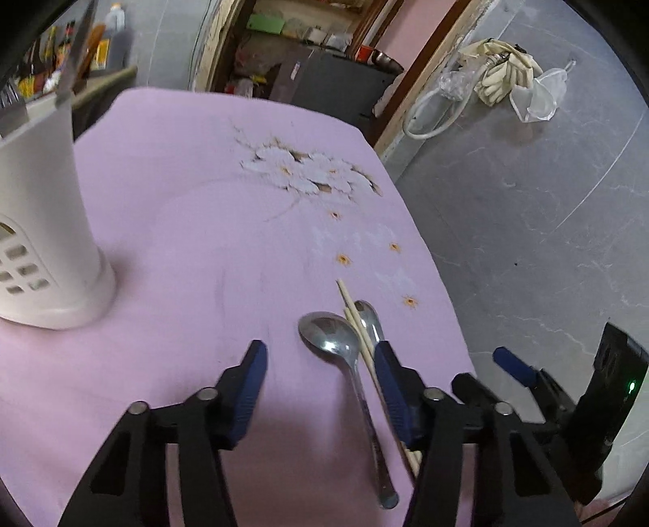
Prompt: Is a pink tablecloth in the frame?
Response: yes

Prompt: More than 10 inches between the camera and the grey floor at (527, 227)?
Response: yes

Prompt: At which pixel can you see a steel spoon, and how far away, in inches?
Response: (345, 353), 6.3 inches

